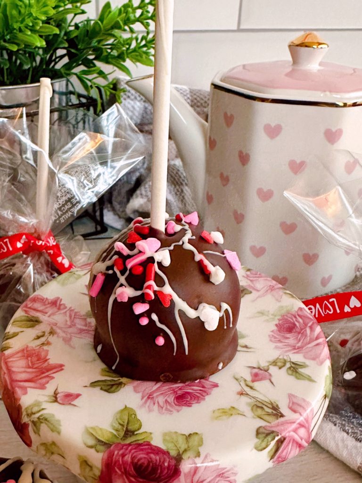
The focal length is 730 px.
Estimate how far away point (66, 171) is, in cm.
31.7
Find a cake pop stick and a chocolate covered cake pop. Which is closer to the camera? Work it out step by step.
Cake pop stick: at (43, 146), depth ≈ 29.3 cm
Chocolate covered cake pop: at (166, 302), depth ≈ 22.2 cm
Comparison: 22.2 < 29.3
Closer to the camera: chocolate covered cake pop
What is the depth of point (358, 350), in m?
0.275
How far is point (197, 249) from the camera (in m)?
0.234
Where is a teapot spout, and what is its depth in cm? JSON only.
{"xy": [183, 135], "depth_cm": 33.8}
